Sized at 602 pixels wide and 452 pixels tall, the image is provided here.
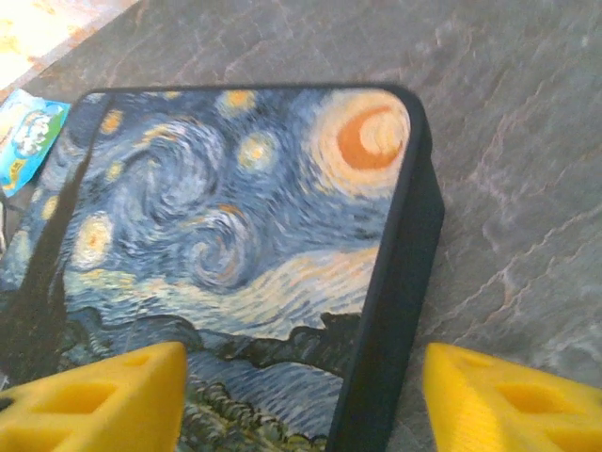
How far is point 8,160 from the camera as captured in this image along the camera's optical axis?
323mm

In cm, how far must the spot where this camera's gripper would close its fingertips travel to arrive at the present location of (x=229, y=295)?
2.9

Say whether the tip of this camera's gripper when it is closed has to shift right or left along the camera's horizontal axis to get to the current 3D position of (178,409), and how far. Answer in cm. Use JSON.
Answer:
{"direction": "left", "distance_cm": 3.2}

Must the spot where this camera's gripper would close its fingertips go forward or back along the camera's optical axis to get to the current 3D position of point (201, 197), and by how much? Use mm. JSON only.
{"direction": "forward", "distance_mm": 28}

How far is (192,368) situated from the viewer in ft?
0.336

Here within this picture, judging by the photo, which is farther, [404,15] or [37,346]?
[404,15]

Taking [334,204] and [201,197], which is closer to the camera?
[334,204]

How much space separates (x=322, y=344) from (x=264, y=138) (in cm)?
6.5

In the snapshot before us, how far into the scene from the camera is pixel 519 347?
13.4 cm

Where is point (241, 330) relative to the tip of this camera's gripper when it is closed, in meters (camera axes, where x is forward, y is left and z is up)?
(0.006, 0.018, 0.006)

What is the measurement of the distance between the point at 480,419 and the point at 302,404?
39mm

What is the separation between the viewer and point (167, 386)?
0.274ft

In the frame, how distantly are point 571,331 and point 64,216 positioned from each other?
20.2cm

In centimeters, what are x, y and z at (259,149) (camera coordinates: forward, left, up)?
(11.7, 1.5, 2.3)

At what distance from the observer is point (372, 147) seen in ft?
0.328

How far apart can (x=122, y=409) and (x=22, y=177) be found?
0.326 meters

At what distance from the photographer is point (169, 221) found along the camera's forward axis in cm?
12.5

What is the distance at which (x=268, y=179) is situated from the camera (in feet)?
0.367

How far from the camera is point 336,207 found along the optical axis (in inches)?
3.90

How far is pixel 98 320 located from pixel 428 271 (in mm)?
124

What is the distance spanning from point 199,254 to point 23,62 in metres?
0.469

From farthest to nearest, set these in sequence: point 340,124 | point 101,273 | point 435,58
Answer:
1. point 435,58
2. point 101,273
3. point 340,124

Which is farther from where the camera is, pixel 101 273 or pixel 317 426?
pixel 101 273

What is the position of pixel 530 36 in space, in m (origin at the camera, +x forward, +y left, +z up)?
(0.169, -0.105, 0.087)

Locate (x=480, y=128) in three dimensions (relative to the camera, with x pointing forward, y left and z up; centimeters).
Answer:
(16.6, -8.0, 4.3)

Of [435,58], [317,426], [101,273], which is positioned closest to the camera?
[317,426]

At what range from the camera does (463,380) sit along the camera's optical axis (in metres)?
0.073
